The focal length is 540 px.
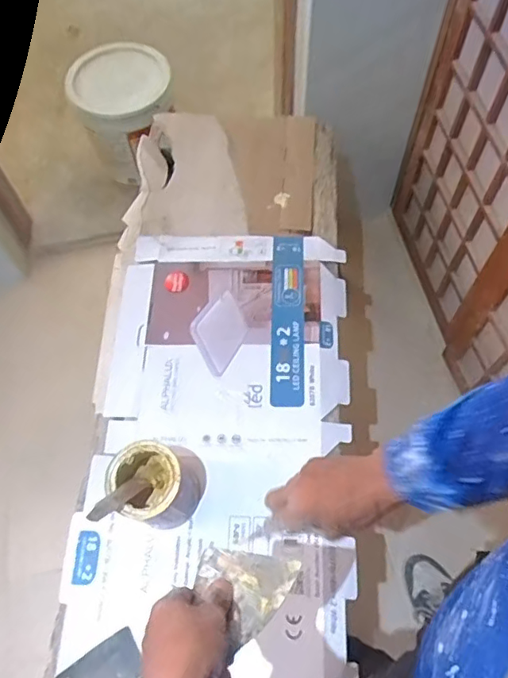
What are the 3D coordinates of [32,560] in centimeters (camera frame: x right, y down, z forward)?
(-59.6, 59.8, 144.5)

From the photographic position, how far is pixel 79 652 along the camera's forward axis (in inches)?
31.45

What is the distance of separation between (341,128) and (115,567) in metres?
1.302

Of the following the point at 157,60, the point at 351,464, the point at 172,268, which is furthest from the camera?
the point at 157,60

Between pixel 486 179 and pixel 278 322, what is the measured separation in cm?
57.2

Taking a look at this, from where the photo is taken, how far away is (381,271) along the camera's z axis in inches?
66.99

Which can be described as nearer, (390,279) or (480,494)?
(480,494)

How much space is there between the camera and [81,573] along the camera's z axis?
85.4cm

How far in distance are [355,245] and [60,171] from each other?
1.100 m

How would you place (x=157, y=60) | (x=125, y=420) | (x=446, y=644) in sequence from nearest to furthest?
(x=446, y=644) < (x=125, y=420) < (x=157, y=60)

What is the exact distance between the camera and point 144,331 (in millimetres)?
1018

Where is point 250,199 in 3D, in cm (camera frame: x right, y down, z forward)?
(-0.8, -29.7, 114.5)

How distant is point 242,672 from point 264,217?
82.6 centimetres

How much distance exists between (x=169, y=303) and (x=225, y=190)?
301 millimetres

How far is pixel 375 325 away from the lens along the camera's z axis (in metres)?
1.624

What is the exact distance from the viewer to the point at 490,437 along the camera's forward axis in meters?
0.427

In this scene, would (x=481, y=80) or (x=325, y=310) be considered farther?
(x=481, y=80)

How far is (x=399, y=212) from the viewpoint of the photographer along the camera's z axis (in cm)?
165.5

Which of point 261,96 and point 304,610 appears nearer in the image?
point 304,610

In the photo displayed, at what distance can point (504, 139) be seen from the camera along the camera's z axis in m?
1.059

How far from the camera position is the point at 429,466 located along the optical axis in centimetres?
45.9

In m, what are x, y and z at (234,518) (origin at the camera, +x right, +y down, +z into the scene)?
(-0.031, 0.289, 0.863)

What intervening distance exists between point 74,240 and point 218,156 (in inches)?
34.71
